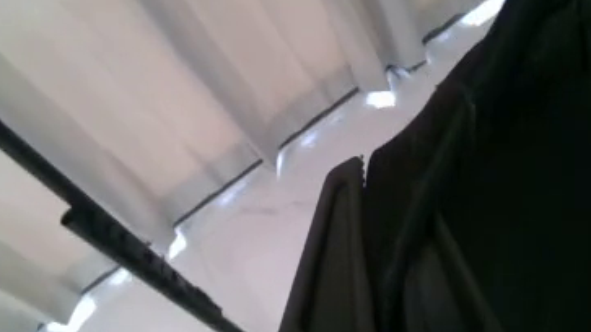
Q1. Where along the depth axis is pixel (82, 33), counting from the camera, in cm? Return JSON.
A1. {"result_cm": 122.5}

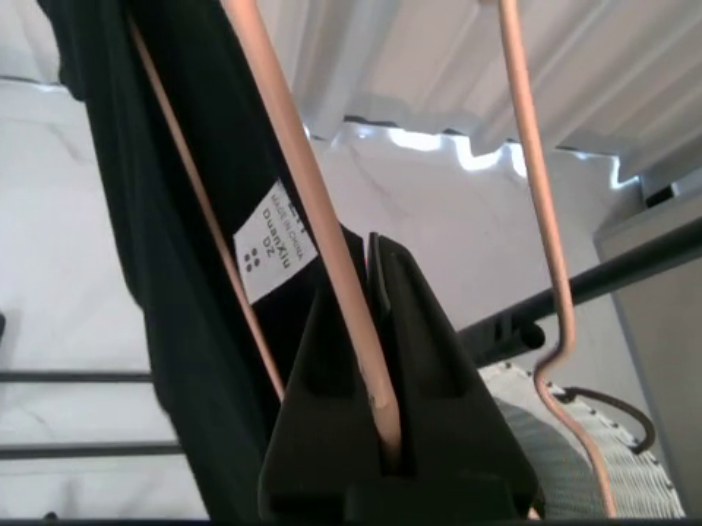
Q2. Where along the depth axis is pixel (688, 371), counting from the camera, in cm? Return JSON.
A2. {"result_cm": 124.3}

